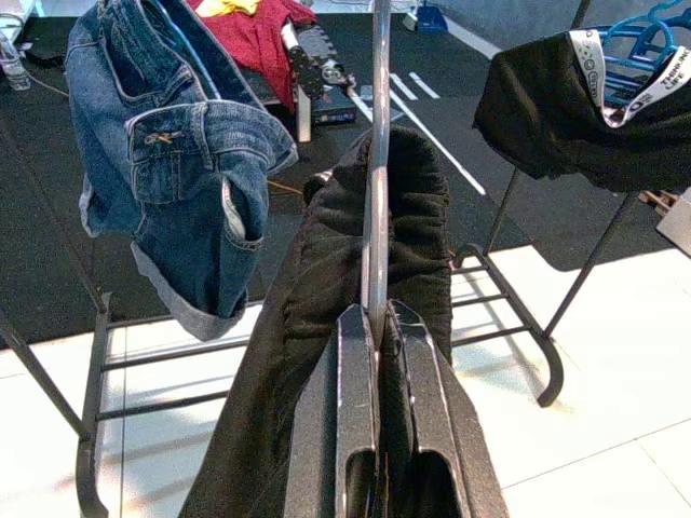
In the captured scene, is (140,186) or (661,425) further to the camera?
(661,425)

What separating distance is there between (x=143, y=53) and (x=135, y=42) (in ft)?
0.041

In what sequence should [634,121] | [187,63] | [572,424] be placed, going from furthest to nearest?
[572,424] > [634,121] > [187,63]

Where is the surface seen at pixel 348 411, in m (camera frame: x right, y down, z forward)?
(0.000, 0.024, 0.068)

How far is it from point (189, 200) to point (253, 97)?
0.423ft

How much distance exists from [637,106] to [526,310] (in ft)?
1.939

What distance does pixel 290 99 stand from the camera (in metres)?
1.395

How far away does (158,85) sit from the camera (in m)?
0.401

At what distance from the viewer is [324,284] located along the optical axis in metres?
0.135

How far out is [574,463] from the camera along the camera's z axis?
981 millimetres

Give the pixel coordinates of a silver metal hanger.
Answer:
(376, 162)

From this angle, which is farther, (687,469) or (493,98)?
(687,469)

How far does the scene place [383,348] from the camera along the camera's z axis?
92 mm

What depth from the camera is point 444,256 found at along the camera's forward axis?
0.157m

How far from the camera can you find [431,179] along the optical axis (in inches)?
5.95

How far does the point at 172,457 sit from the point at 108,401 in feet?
0.635

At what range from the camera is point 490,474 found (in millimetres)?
64

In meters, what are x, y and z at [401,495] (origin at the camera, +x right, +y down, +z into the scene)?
(0.009, 0.037, 0.067)
